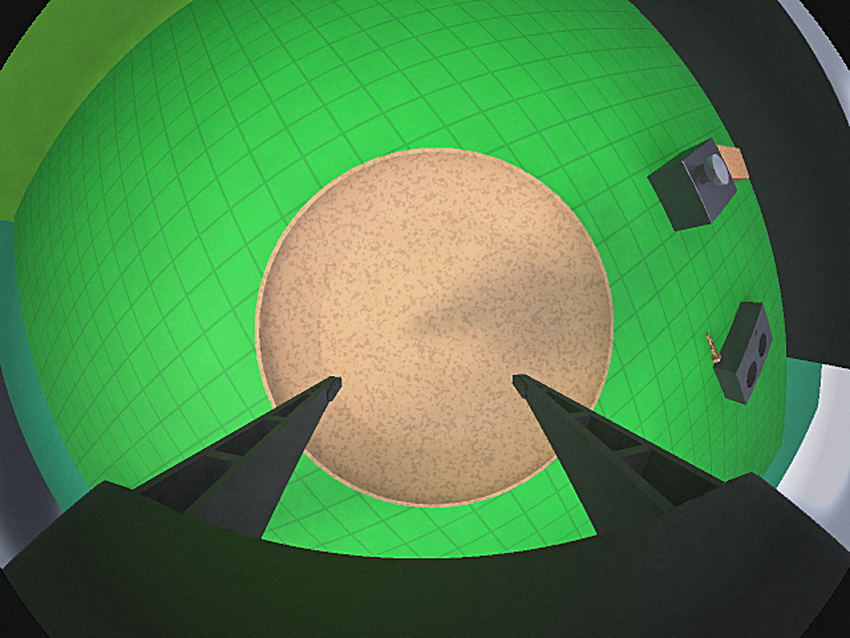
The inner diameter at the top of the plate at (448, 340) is 231 millimetres.
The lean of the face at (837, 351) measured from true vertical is 0°.
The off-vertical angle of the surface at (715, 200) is 90°.
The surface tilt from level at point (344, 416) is 22°.
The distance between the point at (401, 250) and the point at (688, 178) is 244 millimetres.
